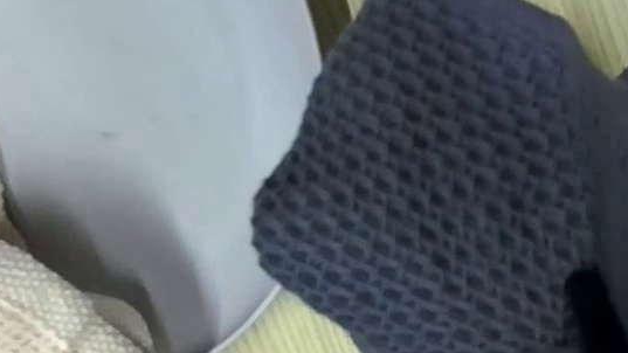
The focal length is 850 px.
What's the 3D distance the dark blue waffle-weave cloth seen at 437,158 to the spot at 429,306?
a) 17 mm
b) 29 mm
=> b) 29 mm
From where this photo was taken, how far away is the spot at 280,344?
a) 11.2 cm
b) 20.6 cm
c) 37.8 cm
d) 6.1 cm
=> c) 37.8 cm
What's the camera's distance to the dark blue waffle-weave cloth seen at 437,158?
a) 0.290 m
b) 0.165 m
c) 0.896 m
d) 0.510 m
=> b) 0.165 m
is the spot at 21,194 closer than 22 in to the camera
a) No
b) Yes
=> b) Yes
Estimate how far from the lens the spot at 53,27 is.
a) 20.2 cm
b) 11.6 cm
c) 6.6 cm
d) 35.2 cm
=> d) 35.2 cm
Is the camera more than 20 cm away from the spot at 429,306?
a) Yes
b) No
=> b) No
